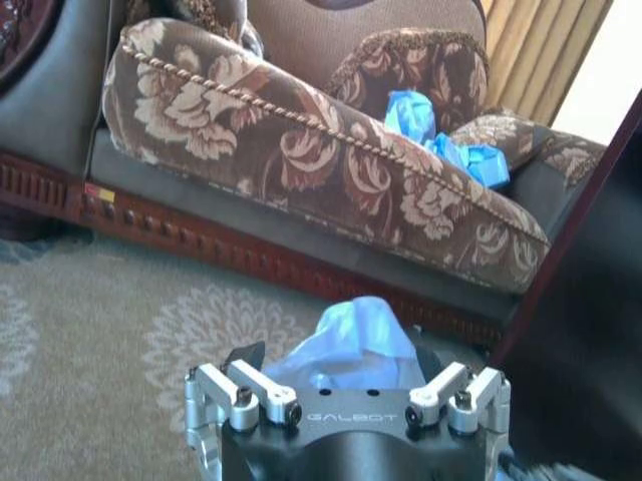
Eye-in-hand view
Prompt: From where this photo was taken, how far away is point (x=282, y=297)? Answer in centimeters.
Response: Somewhere near 100.3 centimeters.

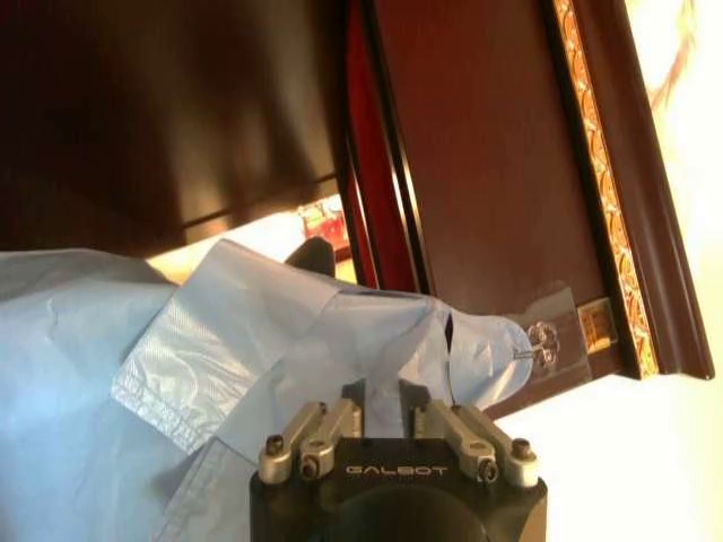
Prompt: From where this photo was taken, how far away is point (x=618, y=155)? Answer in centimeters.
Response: Somewhere near 25.7 centimeters.

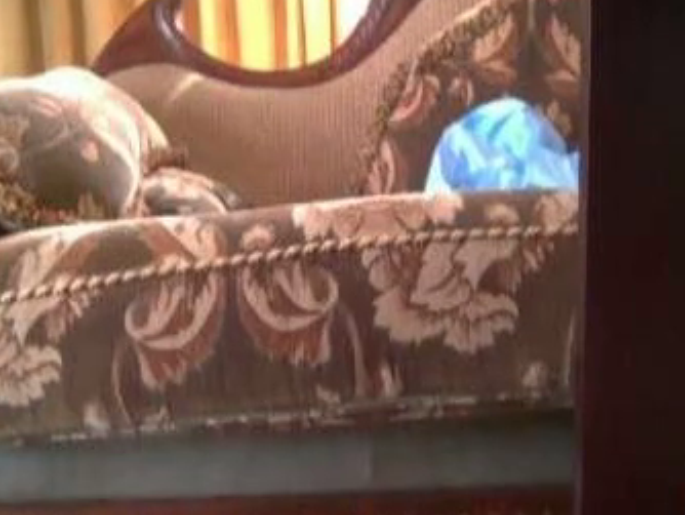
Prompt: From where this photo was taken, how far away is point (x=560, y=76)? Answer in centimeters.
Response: Somewhere near 148.9 centimeters.

